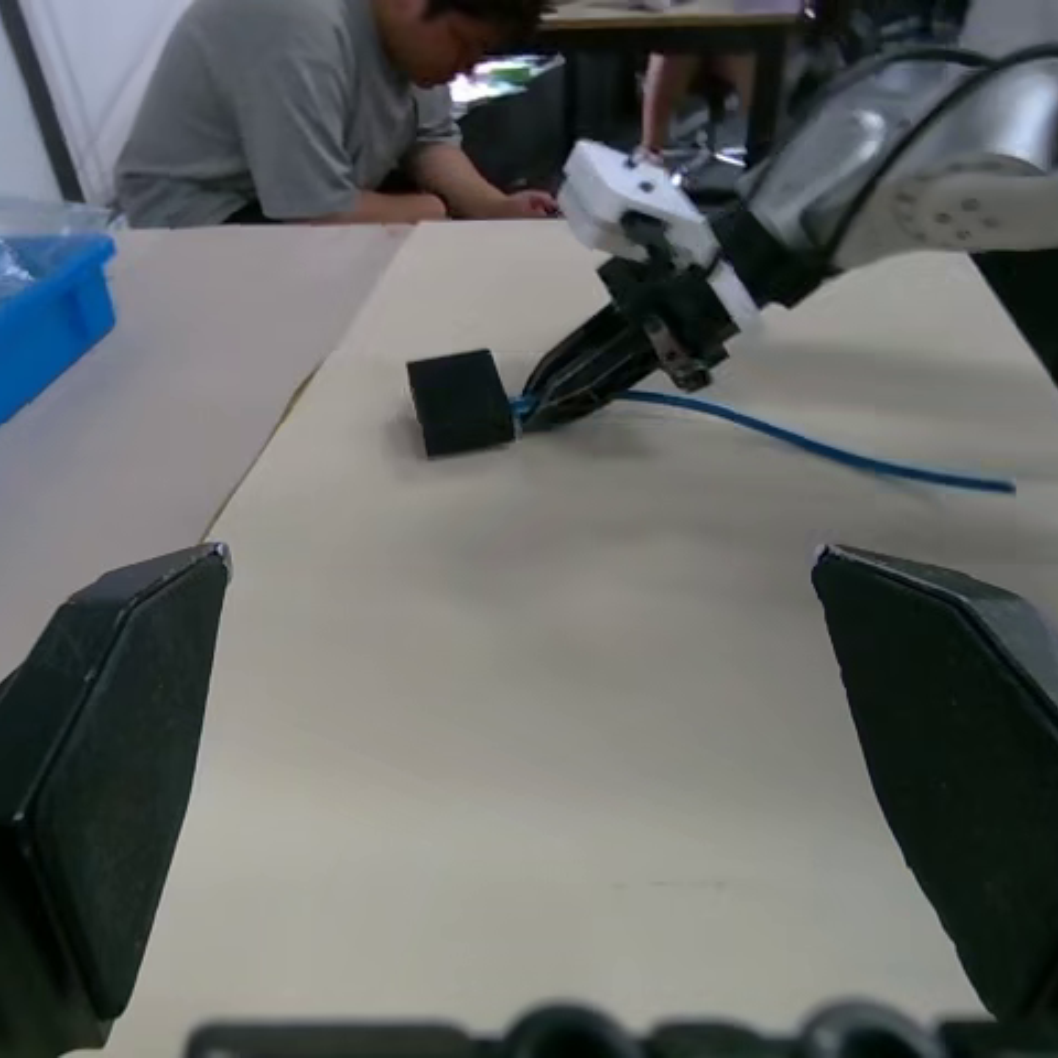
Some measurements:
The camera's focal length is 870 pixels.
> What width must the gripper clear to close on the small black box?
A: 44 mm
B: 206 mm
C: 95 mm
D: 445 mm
A
